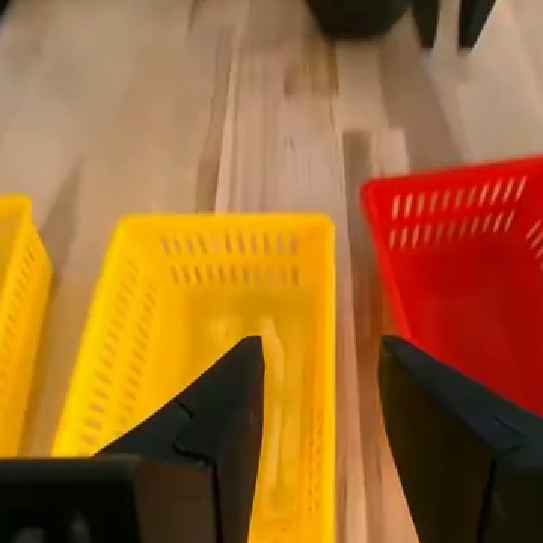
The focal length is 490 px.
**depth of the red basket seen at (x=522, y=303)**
27.8 cm

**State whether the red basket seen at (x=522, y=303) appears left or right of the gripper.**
right

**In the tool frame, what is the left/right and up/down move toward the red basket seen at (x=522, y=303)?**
right by 13.0 cm, down by 5.8 cm

